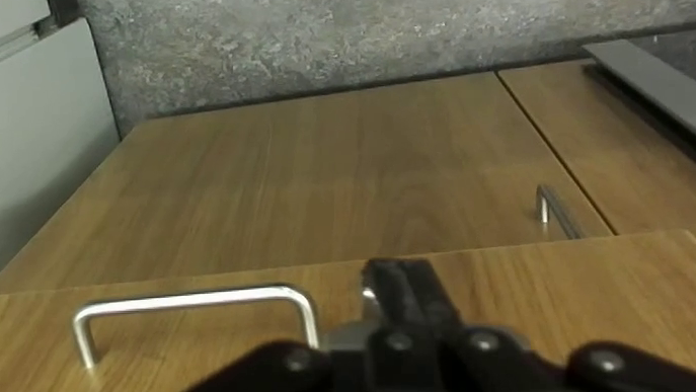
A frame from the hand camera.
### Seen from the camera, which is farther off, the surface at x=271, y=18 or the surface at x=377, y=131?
the surface at x=271, y=18

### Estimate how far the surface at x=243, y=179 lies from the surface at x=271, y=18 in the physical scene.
~40.3cm

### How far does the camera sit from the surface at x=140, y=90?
~107.5cm

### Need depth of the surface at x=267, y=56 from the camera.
~104.7cm

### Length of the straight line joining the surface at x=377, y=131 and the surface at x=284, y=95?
~32.3cm

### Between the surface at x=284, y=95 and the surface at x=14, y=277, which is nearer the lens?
the surface at x=14, y=277

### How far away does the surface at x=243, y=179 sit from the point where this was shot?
~69.6cm

